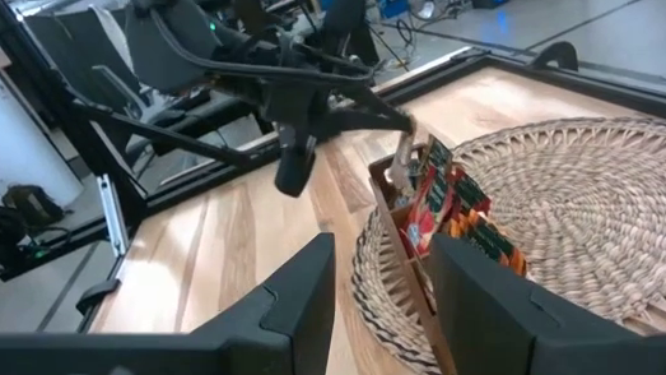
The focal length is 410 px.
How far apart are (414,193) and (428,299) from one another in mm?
125

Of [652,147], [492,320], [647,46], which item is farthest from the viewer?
[647,46]

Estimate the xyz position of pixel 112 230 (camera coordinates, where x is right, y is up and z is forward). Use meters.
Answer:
(-0.371, -0.072, 0.706)

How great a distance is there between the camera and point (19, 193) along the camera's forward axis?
357.1 centimetres

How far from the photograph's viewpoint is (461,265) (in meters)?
0.085

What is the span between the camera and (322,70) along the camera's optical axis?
0.351 m

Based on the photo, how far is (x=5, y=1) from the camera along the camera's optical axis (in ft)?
2.037

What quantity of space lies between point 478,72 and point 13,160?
13.609 feet

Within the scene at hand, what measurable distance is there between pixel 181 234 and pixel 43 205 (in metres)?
3.743

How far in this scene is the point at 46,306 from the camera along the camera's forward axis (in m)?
2.621

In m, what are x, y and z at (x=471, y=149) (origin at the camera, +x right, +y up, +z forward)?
(0.181, 0.049, 0.530)

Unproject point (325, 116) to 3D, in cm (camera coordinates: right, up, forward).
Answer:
(-0.6, 6.1, 35.6)

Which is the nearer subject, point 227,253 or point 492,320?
point 492,320

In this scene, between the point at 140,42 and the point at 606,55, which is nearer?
the point at 140,42

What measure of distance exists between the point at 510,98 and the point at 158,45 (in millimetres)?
518

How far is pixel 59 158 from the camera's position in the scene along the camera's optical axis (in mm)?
3811

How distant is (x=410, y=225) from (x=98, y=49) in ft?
12.923

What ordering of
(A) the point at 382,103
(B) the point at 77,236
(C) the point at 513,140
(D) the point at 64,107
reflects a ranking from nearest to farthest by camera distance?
1. (A) the point at 382,103
2. (C) the point at 513,140
3. (D) the point at 64,107
4. (B) the point at 77,236

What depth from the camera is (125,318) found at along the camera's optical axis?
1.711 ft

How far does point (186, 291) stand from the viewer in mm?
521

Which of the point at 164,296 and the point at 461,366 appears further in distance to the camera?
the point at 164,296

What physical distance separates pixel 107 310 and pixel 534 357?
607 mm

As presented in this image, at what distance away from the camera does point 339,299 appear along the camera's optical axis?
40.2 cm
